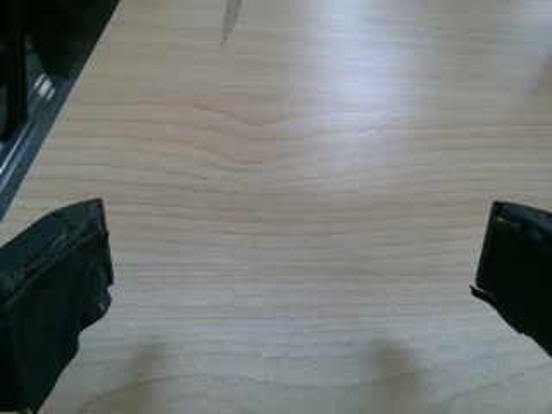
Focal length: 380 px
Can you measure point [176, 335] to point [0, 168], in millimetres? 956 mm
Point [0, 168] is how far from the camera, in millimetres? 833 mm
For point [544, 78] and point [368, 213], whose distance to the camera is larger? Point [544, 78]
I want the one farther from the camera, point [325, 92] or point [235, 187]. Point [325, 92]
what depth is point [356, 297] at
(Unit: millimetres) 124 mm
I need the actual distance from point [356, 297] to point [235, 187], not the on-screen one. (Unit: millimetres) 62 mm
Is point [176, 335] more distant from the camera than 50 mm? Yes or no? Yes
